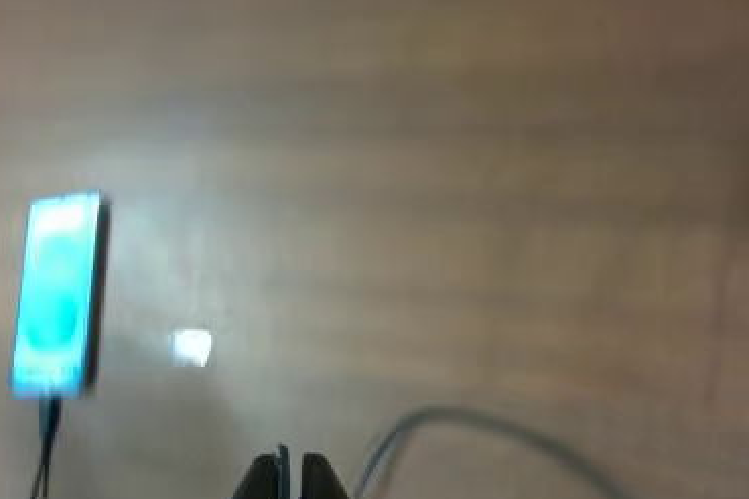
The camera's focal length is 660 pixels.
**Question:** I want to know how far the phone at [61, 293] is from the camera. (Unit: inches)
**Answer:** Around 19.2 inches.

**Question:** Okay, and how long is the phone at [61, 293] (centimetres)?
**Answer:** Around 15.2 centimetres.

